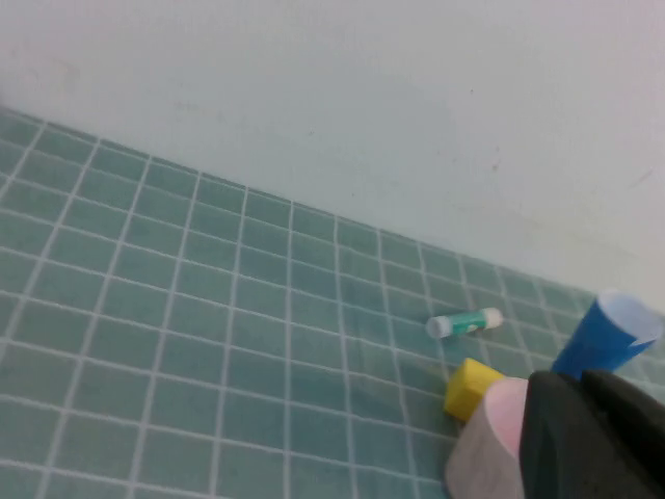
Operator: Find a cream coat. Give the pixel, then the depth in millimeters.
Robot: I can't tell, because I don't see any cream coat.
